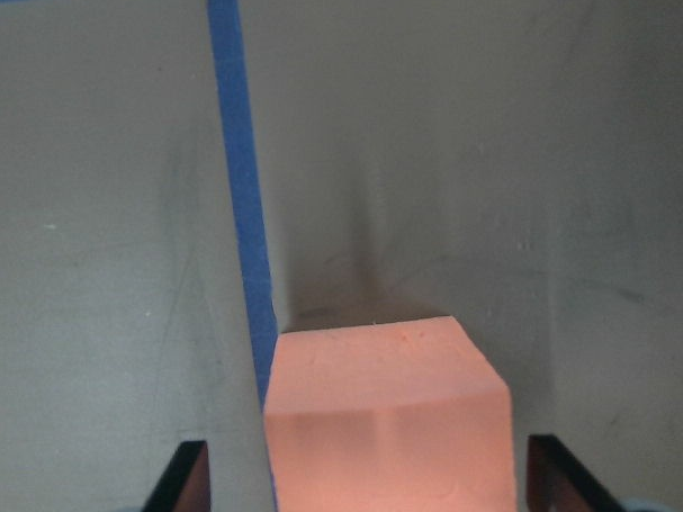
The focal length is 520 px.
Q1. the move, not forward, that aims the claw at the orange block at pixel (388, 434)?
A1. 4mm right; 20mm up

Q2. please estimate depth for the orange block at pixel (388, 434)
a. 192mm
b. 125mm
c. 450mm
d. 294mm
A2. b

